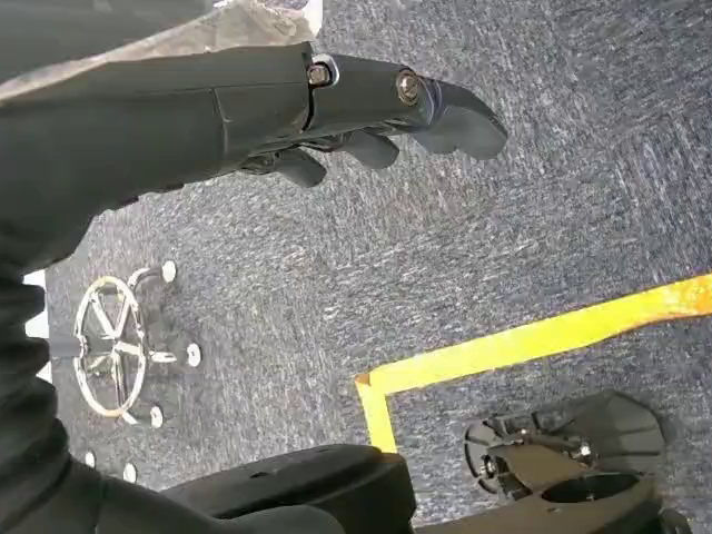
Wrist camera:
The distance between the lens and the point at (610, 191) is 0.55 m.
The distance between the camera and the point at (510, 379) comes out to 0.61 m.
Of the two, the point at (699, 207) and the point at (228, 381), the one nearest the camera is the point at (699, 207).
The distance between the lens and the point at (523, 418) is 0.59 m.
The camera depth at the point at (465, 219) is 0.66 m.
